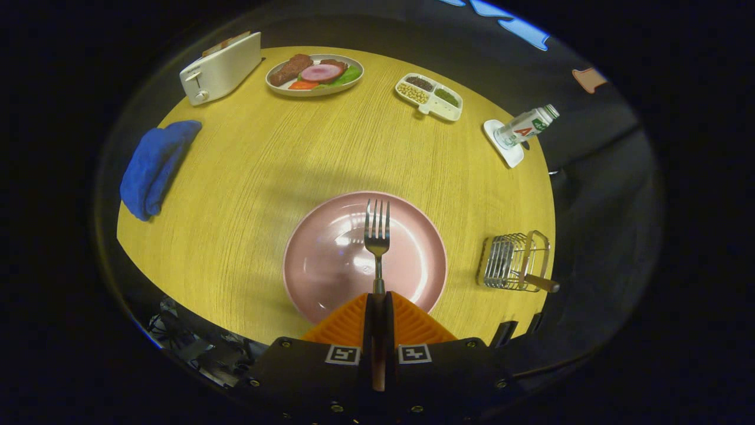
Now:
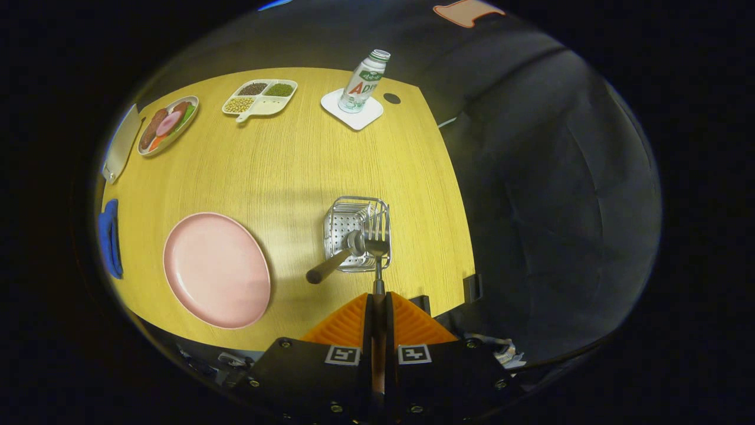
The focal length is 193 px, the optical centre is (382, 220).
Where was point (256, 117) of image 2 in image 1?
[434, 115]
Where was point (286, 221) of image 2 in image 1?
[458, 233]
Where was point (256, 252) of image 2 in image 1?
[440, 256]
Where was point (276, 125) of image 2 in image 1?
[451, 133]
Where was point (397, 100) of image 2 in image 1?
[528, 147]
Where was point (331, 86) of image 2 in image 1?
[486, 113]
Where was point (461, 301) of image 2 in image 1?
[526, 331]
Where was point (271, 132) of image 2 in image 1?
[447, 138]
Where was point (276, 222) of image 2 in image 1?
[450, 230]
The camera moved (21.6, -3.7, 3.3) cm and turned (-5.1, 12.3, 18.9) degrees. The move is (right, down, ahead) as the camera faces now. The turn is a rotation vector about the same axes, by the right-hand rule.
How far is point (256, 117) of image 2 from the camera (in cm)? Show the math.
Match in image 1: (434, 115)
Lens distortion: too large to triangulate
Depth ≈ 30.1 cm
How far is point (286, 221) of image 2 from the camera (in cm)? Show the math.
Match in image 1: (458, 233)
Lens distortion: too large to triangulate
Depth ≈ 29.5 cm
